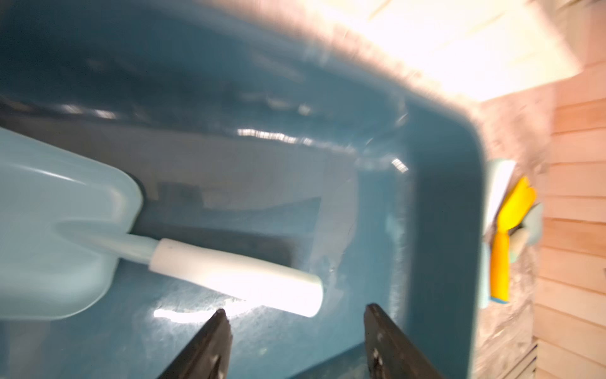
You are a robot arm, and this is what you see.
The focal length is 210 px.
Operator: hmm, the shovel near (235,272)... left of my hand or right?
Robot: left
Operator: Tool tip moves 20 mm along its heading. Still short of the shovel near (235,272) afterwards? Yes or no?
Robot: yes
